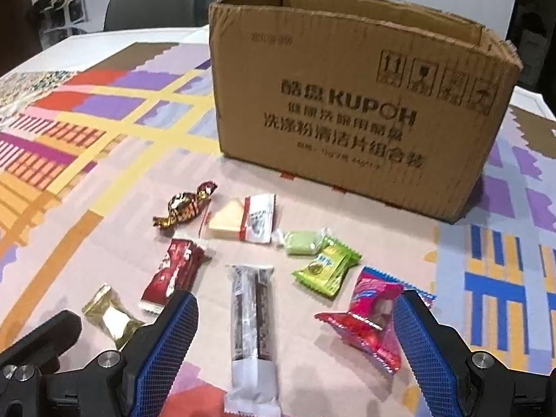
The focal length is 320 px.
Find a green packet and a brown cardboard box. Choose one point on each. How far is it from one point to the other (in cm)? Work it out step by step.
Green packet: pixel (323, 275), depth: about 21.3 cm
Brown cardboard box: pixel (370, 96), depth: about 21.1 cm
Difference across the image: about 12.7 cm
Depth difference = 21.3 - 21.1 = 0.2 cm
Distance = sqrt(difference across the image^2 + depth difference^2) = sqrt(12.7^2 + 0.2^2) = 12.7 cm
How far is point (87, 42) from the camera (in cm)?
73.9
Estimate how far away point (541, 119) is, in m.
0.444
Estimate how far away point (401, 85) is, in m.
0.196
